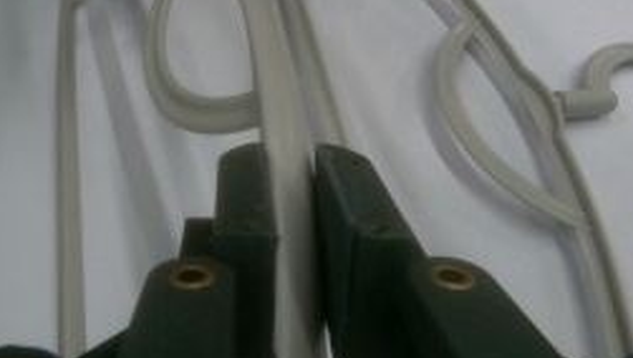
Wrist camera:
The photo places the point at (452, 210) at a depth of 239 mm.
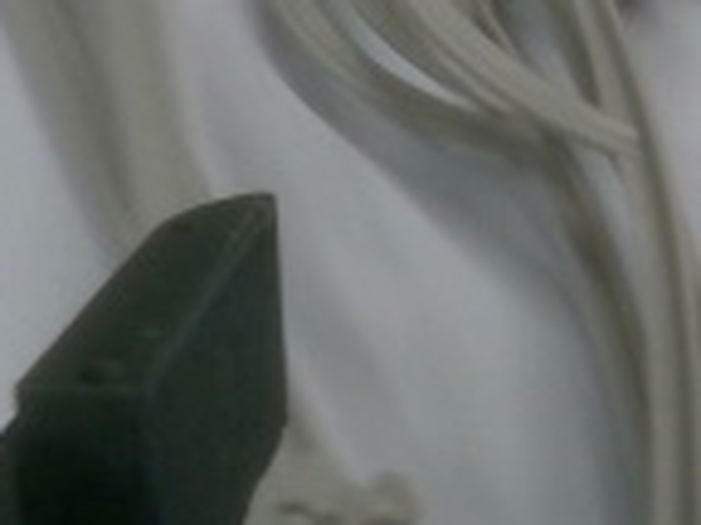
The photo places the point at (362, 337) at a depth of 221 mm.
